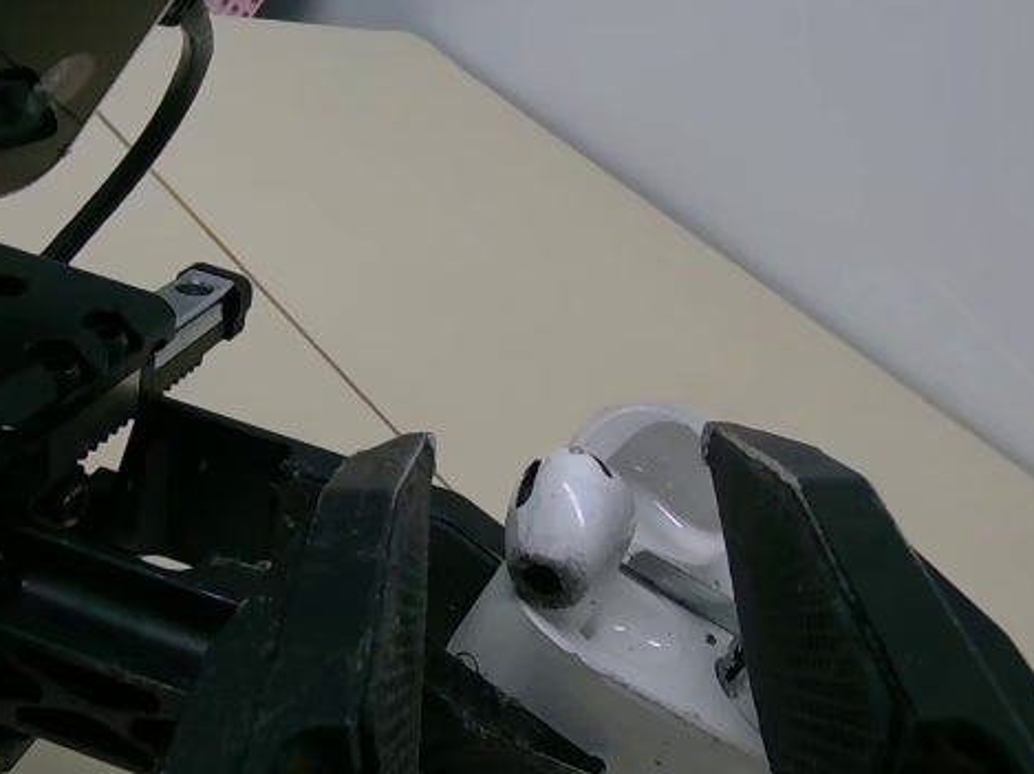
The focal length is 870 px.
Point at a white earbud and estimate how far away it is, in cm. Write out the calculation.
Pixel: (569, 528)
Endpoints: (530, 602), (600, 462)
Apparent size = √((600 − 530)² + (602 − 462)²) = 157 px
Real size ≈ 1.9 cm
Distance from the camera = focal length × real size ÷ apparent size = 870 × 1.9 ÷ 157 = 10.5 cm
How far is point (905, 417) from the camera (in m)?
0.610
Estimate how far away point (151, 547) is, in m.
0.143
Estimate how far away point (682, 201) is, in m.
0.738
